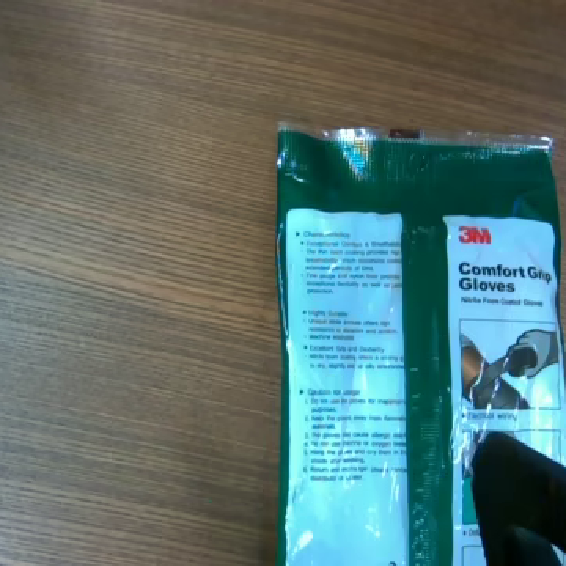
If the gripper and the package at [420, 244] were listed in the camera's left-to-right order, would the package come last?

yes

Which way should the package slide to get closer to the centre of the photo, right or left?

left

